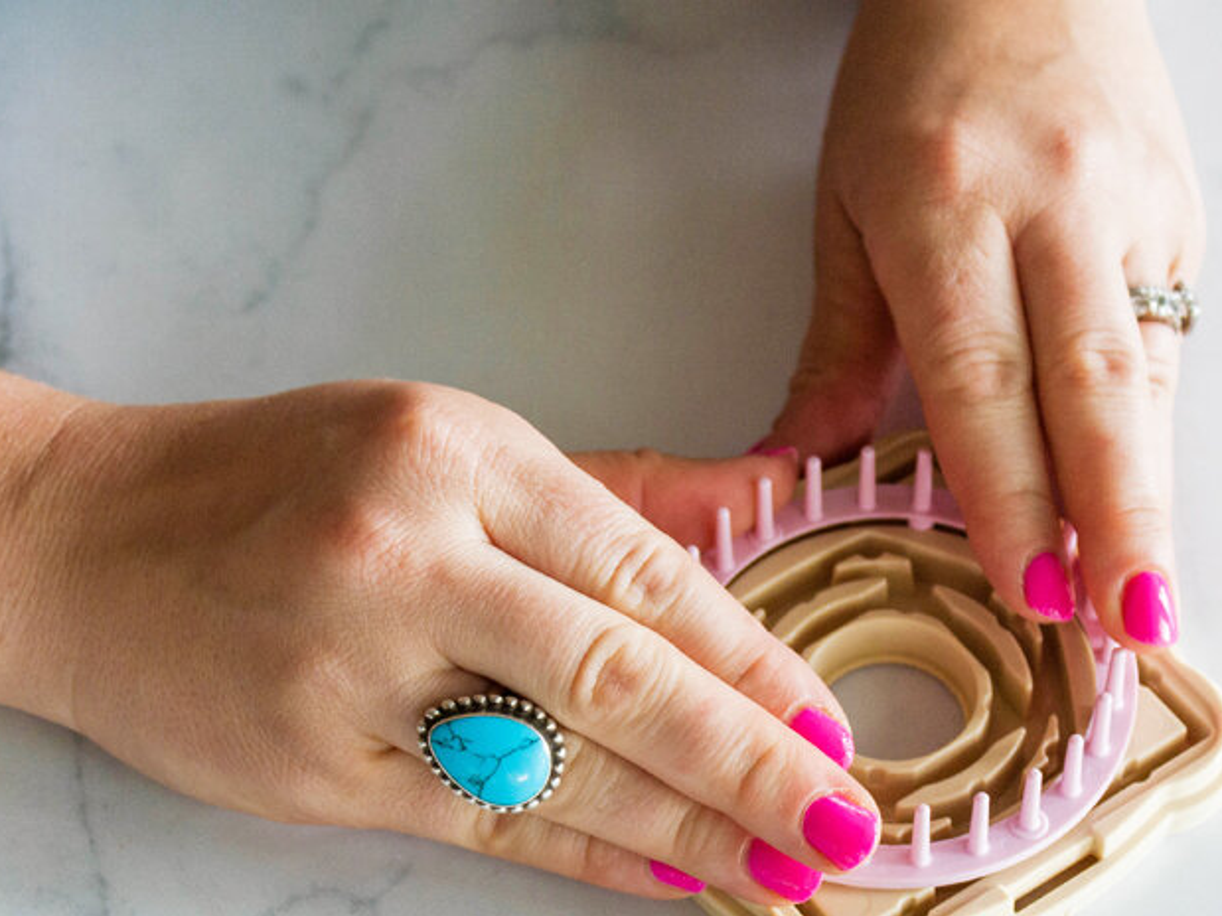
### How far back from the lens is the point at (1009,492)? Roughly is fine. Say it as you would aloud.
Forty-three centimetres

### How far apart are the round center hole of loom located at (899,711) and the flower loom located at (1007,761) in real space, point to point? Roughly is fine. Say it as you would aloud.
Three centimetres

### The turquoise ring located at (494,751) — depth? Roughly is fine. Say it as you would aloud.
Forty centimetres

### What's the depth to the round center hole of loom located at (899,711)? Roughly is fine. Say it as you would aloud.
Forty-five centimetres

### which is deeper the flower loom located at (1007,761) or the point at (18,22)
The point at (18,22)

